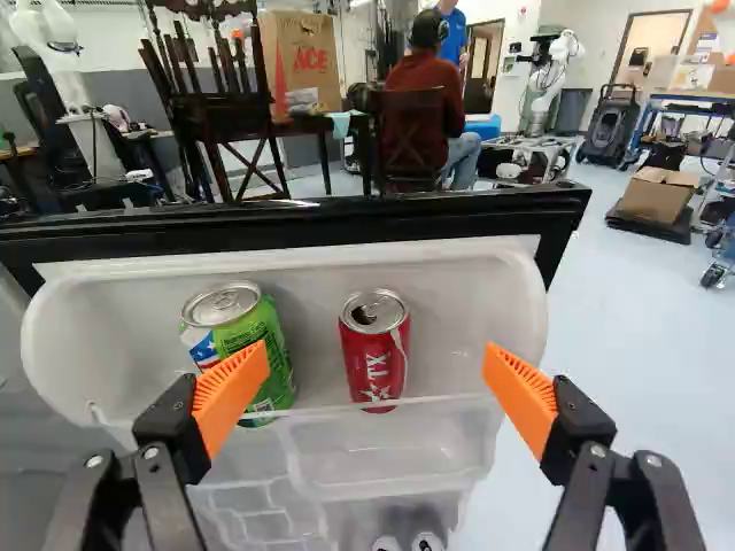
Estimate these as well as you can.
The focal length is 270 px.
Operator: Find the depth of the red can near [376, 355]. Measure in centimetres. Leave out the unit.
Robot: 20.1
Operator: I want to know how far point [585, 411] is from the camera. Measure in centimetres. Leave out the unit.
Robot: 11.6
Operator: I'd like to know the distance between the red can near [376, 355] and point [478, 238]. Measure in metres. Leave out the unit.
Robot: 0.120
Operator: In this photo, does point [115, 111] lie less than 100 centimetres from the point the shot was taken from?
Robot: No
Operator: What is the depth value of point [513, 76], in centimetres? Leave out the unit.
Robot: 582.9
